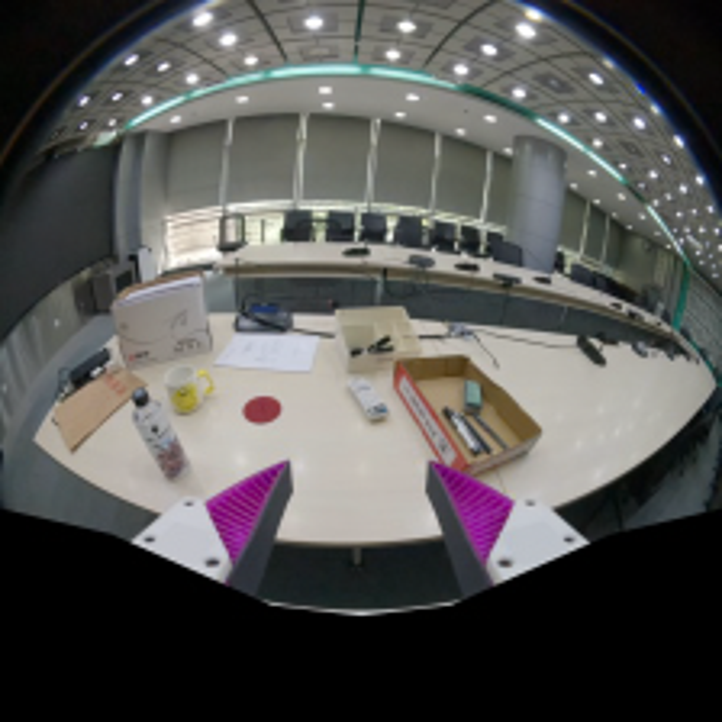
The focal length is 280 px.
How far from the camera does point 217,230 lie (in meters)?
4.342

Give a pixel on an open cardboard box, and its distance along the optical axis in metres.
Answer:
(472, 414), 0.645 metres

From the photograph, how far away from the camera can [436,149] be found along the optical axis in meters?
4.427

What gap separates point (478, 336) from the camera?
104.7 cm

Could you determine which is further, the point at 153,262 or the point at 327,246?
the point at 153,262

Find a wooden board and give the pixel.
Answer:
[91, 407]

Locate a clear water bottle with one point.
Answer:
(156, 430)

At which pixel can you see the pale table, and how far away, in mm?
(323, 468), 494 mm

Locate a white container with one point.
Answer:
(162,323)

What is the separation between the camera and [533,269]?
384.8 cm

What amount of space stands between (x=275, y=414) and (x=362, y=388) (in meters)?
0.214

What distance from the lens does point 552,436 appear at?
0.581 m

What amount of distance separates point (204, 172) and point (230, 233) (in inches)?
56.20

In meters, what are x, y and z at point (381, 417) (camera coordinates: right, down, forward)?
(0.043, 0.130, 0.624)

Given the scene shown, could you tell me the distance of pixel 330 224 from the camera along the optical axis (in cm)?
436.5

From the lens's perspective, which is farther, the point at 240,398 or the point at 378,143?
the point at 378,143

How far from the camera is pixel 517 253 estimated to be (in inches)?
121.67

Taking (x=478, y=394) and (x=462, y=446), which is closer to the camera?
(x=462, y=446)

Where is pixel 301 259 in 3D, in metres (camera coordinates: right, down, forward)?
(-0.450, -0.733, 1.944)

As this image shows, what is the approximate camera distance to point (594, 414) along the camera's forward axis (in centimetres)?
65.6

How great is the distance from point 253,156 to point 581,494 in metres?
5.763

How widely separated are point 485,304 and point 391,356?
10.549ft

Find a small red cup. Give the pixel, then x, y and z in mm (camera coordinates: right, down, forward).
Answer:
(259, 410), at (-236, 118, 607)
